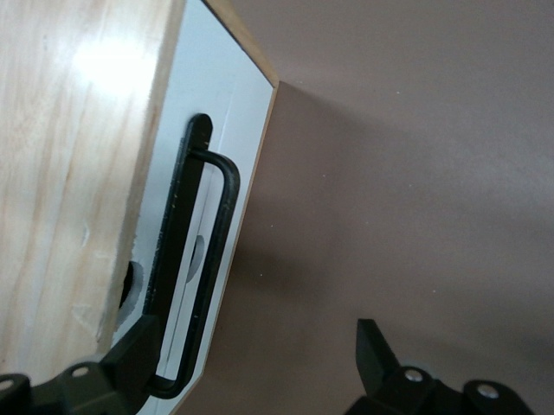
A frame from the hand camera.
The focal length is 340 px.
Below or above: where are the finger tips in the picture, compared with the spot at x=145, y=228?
below
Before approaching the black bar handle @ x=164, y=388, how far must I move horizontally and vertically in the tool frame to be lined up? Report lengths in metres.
left by 0.060, then down by 0.051
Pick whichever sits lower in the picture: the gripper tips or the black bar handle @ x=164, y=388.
the black bar handle @ x=164, y=388
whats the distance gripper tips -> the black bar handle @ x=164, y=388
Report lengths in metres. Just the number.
0.087
